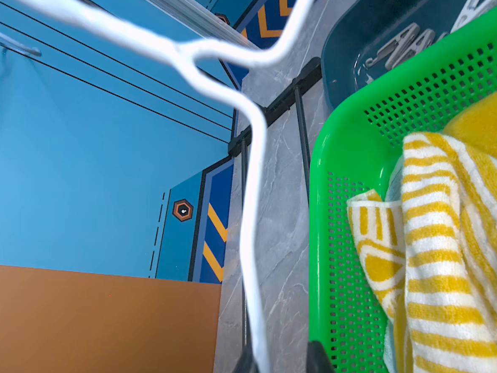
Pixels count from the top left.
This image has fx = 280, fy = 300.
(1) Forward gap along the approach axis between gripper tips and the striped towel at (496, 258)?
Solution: Close to 6.7 centimeters.
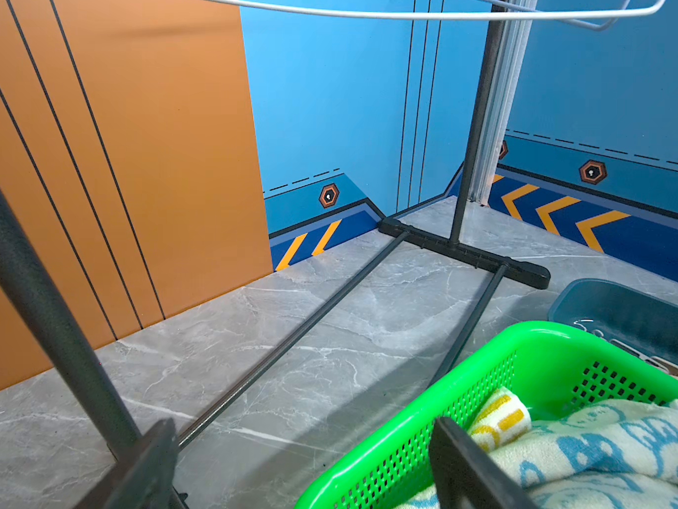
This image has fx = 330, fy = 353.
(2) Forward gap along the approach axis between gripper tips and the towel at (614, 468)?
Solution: Close to 8.6 centimeters.
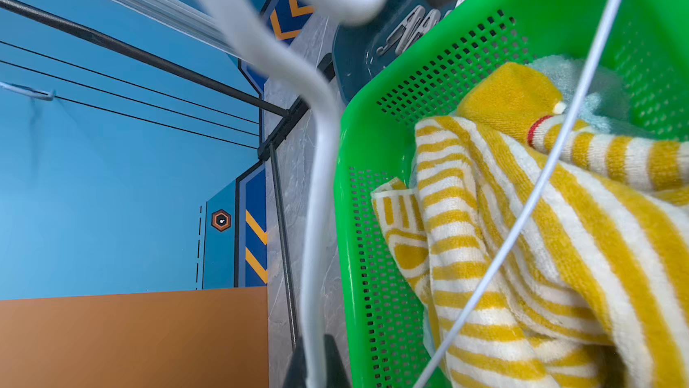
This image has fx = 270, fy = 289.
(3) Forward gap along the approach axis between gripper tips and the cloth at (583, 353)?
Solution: Close to 3.0 centimeters.
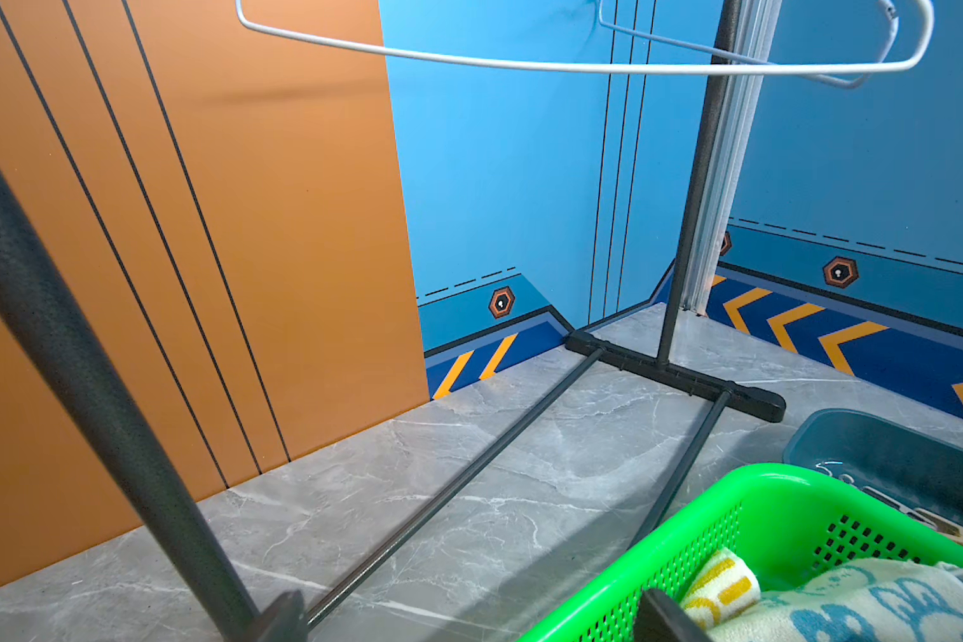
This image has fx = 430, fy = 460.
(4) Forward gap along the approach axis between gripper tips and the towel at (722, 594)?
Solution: Close to 14.8 centimeters.
